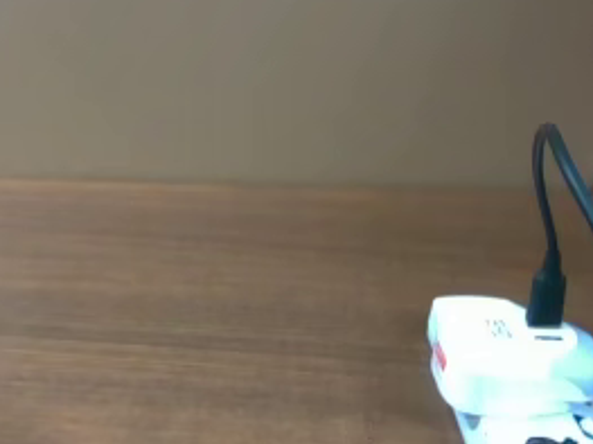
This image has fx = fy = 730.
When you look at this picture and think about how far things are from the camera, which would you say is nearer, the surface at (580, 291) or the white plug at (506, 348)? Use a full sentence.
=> For the surface at (580, 291) versus the white plug at (506, 348), closer to the camera is the white plug at (506, 348).
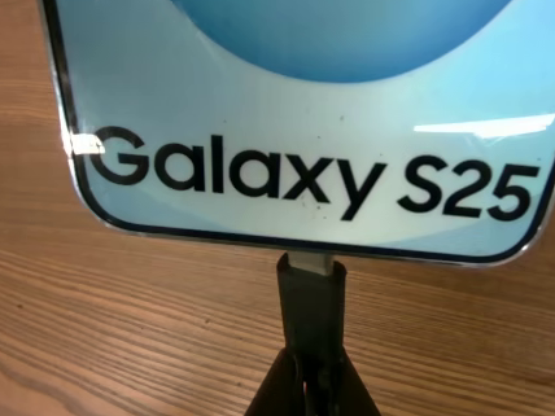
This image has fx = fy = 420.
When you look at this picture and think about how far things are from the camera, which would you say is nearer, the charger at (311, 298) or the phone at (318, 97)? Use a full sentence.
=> For the charger at (311, 298) versus the phone at (318, 97), closer to the camera is the phone.
